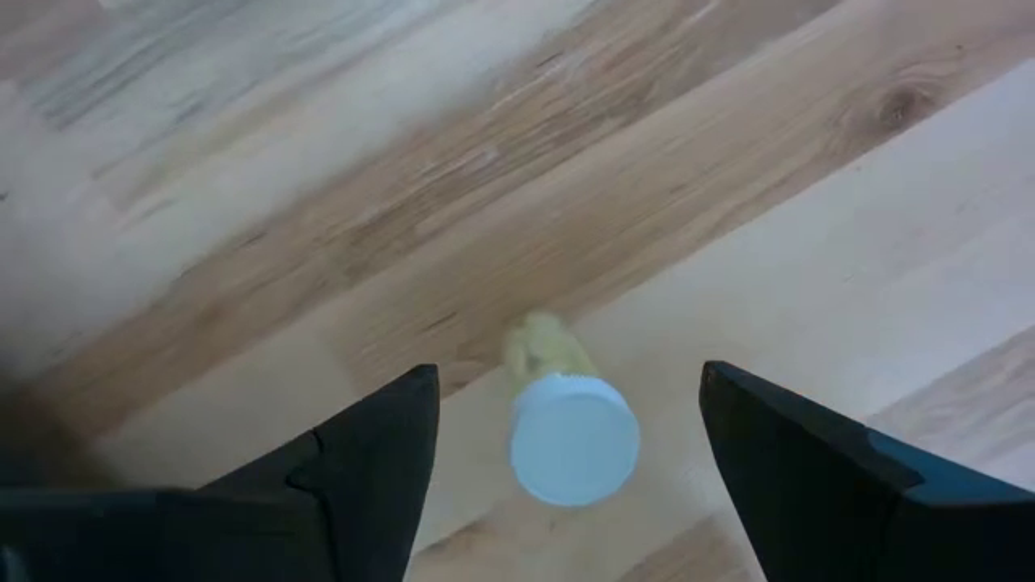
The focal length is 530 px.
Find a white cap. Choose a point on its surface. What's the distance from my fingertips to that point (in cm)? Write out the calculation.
Where the fingertips would meet: at (571, 387), depth ≈ 11.0 cm
White cap: at (573, 419), depth ≈ 10.4 cm
Ahead = object depth - fingertip depth = 10.4 - 11.0 = -0.6 cm
Right of the fingertips ≈ 0.0 cm
Down from the fingertips ≈ 0.5 cm
Straight-line distance = √(ahead² + right² + down²) = √((-0.6)² + 0.0² + 0.5²) = 0.8 cm
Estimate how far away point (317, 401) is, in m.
0.158
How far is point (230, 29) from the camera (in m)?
0.128
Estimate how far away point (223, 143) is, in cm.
13.6
